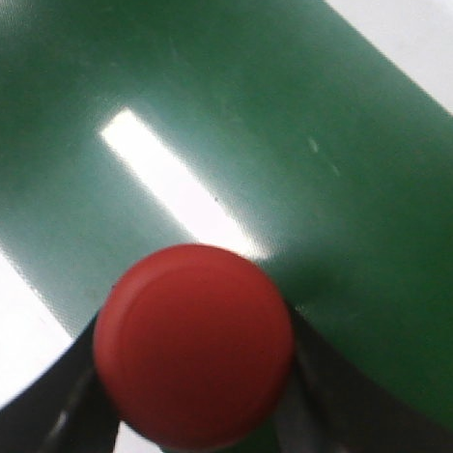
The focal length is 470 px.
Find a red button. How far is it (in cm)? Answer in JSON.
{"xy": [192, 339], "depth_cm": 8.6}
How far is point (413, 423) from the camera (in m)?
0.066
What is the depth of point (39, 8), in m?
0.189
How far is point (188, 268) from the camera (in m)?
0.090
